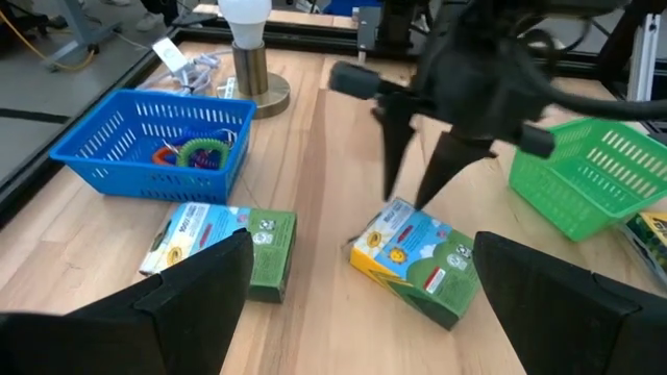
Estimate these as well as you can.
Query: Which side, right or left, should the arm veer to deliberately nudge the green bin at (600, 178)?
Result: right
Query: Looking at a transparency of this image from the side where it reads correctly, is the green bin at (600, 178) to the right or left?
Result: right
